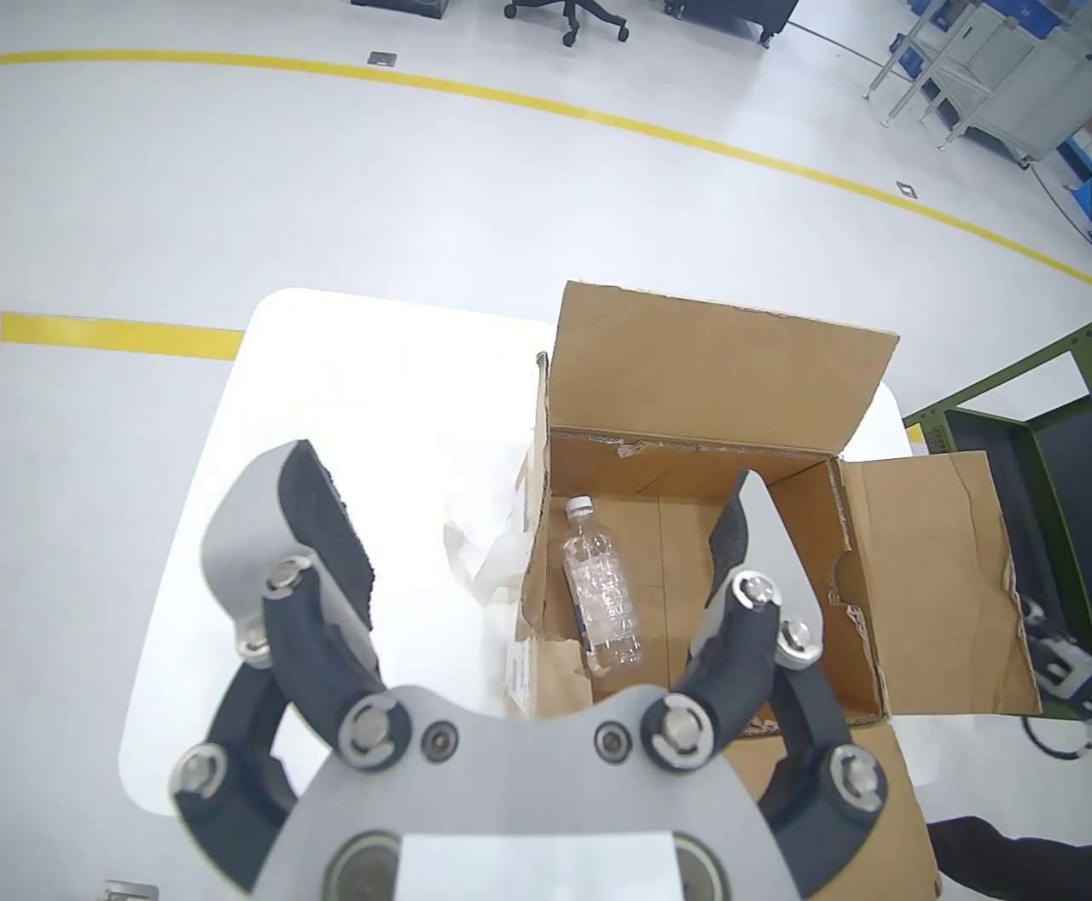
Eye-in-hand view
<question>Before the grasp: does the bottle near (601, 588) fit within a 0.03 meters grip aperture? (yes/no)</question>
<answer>no</answer>
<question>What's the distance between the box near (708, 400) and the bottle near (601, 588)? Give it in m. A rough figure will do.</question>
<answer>Around 0.21 meters, point to point.</answer>
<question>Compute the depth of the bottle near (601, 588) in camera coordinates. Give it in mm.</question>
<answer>Approximately 418 millimeters.</answer>
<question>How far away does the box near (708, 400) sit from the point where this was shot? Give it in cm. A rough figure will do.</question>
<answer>Roughly 35 centimeters.</answer>
